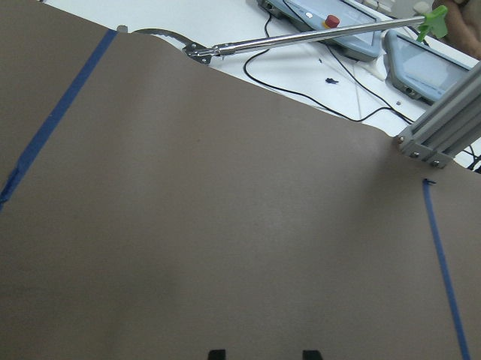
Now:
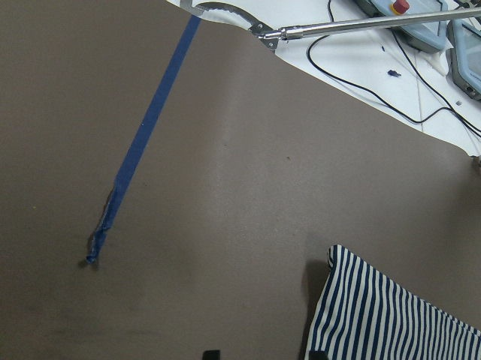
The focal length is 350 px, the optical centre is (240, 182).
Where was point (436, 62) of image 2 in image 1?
[374, 69]
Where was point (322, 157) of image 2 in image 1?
[235, 139]
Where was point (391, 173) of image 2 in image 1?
[307, 152]
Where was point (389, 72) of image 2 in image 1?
[326, 80]
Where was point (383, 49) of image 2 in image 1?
[321, 61]
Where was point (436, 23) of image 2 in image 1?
[369, 35]
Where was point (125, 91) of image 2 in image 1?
[36, 90]
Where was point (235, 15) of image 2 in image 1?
[170, 38]
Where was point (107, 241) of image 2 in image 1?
[6, 212]
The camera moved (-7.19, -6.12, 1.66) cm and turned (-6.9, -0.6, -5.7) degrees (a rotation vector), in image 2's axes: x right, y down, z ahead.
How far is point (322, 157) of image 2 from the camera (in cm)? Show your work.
In image 1: (235, 139)
Lens distortion: small
Corrected for the turn = (235, 139) rotated by (6.9, 0.6, 5.7) degrees = (245, 95)
Disparity in x = 245 − 322 = -77 px
Pixels from centre = 245 − 240 = 5 px
Depth = (focal length × move right − pixels from centre × move ahead) / disparity = (350 × (-7.19) − 5 × 1.66) / (-77) = (-2516.5 − 8.3) / (-77) = -2524.8 / (-77) = 32.8 cm
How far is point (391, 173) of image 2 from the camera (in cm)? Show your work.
In image 1: (307, 152)
Lens distortion: small
Corrected for the turn = (307, 152) rotated by (6.9, 0.6, 5.7) degrees = (317, 116)
Disparity in x = 317 − 391 = -74 px
Pixels from centre = 317 − 240 = 77 px
Depth = (focal length × move right − pixels from centre × move ahead) / disparity = (350 × (-7.19) − 77 × 1.66) / (-74) = (-2516.5 − 127.82) / (-74) = -2644.32 / (-74) = 35.7 cm
